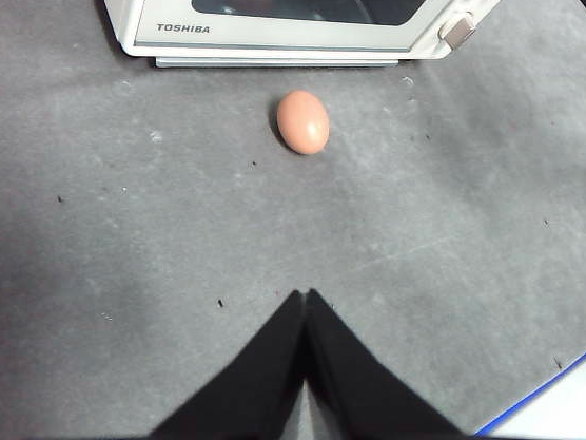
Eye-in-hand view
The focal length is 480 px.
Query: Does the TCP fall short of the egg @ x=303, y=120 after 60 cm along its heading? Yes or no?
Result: No
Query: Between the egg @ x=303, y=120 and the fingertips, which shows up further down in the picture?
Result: The fingertips
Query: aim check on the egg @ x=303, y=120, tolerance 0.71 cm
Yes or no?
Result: No
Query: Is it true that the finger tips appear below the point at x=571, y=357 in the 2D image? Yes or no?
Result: No
